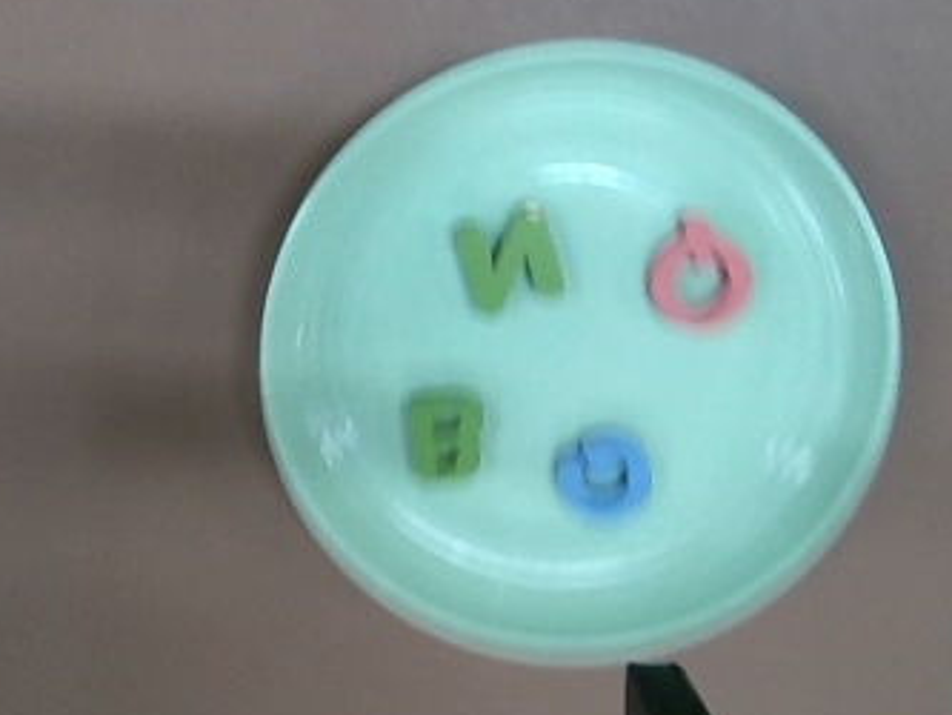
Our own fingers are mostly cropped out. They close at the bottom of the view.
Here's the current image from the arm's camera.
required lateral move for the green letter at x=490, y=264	right
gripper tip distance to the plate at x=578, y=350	21.8cm
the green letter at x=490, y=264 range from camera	35.8cm
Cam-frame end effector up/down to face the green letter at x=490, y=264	up
